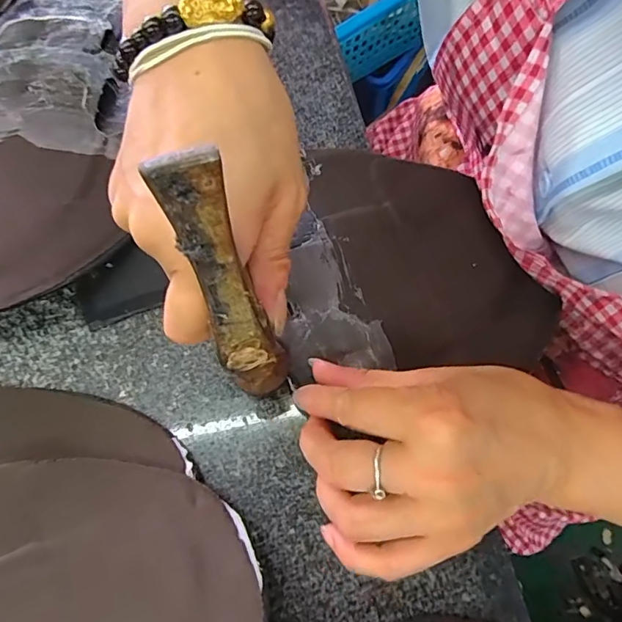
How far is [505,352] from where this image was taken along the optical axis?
256 mm

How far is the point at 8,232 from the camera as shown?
0.262m

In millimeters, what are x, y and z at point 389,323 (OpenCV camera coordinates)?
(42, 7, 257)

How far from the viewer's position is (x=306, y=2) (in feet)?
1.169

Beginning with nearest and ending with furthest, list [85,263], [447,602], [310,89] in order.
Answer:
1. [447,602]
2. [85,263]
3. [310,89]

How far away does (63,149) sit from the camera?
28.6 centimetres

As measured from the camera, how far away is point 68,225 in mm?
268

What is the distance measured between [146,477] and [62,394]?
2.67 inches

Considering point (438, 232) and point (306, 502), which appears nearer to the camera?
point (306, 502)

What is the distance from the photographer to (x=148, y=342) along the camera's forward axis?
0.263 metres

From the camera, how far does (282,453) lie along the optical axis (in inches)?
9.54

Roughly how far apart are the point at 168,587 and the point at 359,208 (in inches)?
8.41

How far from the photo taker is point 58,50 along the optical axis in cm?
30.7

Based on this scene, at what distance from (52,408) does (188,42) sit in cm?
18.8

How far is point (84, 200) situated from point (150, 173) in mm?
169

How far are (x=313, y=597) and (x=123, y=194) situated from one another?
0.192 meters

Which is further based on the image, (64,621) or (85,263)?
(85,263)

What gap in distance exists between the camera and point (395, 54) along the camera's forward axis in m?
0.707

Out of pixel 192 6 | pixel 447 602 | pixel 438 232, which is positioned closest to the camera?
pixel 192 6

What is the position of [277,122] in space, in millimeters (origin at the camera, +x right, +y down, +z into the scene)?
(-12, -70, 179)

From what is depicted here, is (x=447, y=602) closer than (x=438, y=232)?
Yes

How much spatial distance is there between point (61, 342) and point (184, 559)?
0.134m

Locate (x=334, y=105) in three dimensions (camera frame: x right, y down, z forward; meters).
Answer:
(0.016, -0.137, 0.322)
